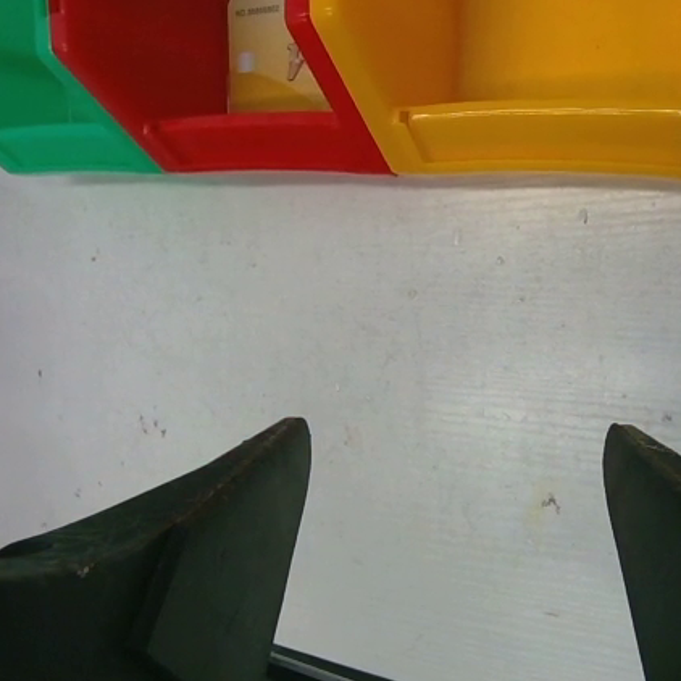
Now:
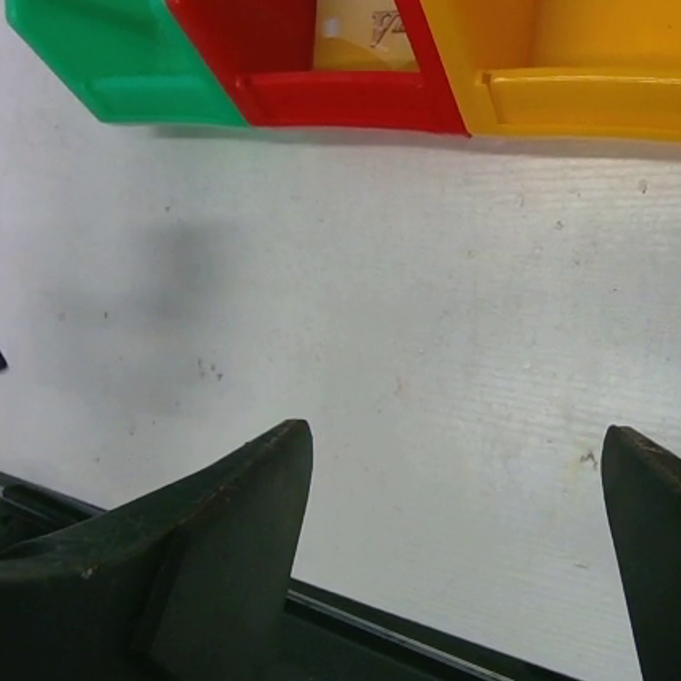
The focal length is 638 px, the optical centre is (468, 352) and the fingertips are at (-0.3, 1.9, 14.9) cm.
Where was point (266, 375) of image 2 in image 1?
[211, 429]
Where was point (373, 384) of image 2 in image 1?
[322, 435]
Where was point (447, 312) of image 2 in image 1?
[392, 356]
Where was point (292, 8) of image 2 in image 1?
[201, 45]
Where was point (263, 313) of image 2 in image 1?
[202, 365]
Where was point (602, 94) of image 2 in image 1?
[528, 128]
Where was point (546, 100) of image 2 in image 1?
[470, 137]
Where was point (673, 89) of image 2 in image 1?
[603, 120]
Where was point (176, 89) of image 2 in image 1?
[82, 138]
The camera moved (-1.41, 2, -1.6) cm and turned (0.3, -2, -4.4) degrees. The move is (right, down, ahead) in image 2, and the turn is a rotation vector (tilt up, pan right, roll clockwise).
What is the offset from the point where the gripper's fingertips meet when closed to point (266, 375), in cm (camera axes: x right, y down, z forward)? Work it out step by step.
Match in image 1: (211, 429)
Lens distortion: small
Without the rotation = (211, 429) rotated by (-0.3, 2, 4.4) degrees = (231, 412)
Shift in y = 412 - 375 = 37 px
Pixels from centre = 412 - 352 = 60 px
Depth = (focal length * move down - pixels from centre * move ahead) / shift = (638 * 2 - 60 * (-1.6)) / 37 = (1276 - (-96)) / 37 = 1372 / 37 = 37.1 cm
Right of the camera = (x - centre x) * depth / focal length = (266 - 468) * 37.1 / 638 = -11.7 cm
Down from the camera = (y - centre y) * depth / focal length = (375 - 352) * 37.1 / 638 = 1.3 cm
Offset = (right, down, depth) - fingertips = (-11.7, 1.3, 37.1) - (-0.3, 1.9, 14.9) = (-11.4, -0.6, 22.2) cm
Would closing now pinch that exact spot? no
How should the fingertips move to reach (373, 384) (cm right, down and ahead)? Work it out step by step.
Match in image 1: (322, 435)
Lens distortion: small
Without the rotation = (322, 435) rotated by (-0.3, 2, 4.4) degrees = (339, 427)
Shift in y = 427 - 384 = 43 px
Pixels from centre = 427 - 352 = 75 px
Depth = (focal length * move down - pixels from centre * move ahead) / shift = (638 * 2 - 75 * (-1.6)) / 43 = (1276 - (-120)) / 43 = 1396 / 43 = 32.5 cm
Right of the camera = (x - centre x) * depth / focal length = (373 - 468) * 32.5 / 638 = -4.8 cm
Down from the camera = (y - centre y) * depth / focal length = (384 - 352) * 32.5 / 638 = 1.6 cm
Offset = (right, down, depth) - fingertips = (-4.8, 1.6, 32.5) - (-0.3, 1.9, 14.9) = (-4.5, -0.3, 17.6) cm
Would closing now pinch that exact spot? no
